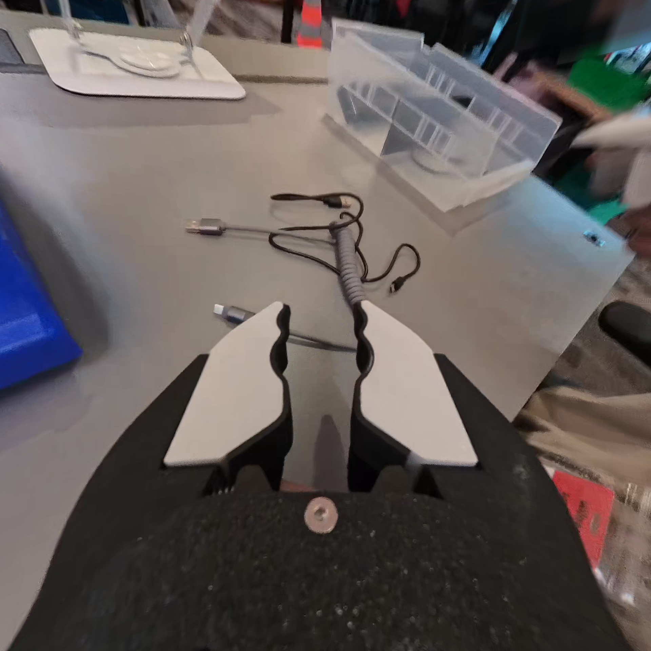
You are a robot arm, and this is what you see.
From the lens, the pale grey worktop at (140, 211) is about 0.240 m away.
The estimated depth of the point at (14, 70) from the camera is 0.301 m.
From the camera, the point at (556, 317) is more distant than the point at (107, 399) by 0.154 m.
Out of the point at (505, 11) and the point at (566, 360), the one further from the camera is the point at (505, 11).
From the lens, the point at (565, 207) is about 0.496 m away.
The 3D distance between the pale grey worktop at (140, 211) and the point at (14, 70) comes to 0.262 m.
The Euclidean distance from the point at (556, 317) to the point at (566, 360) measures 1.340 m.
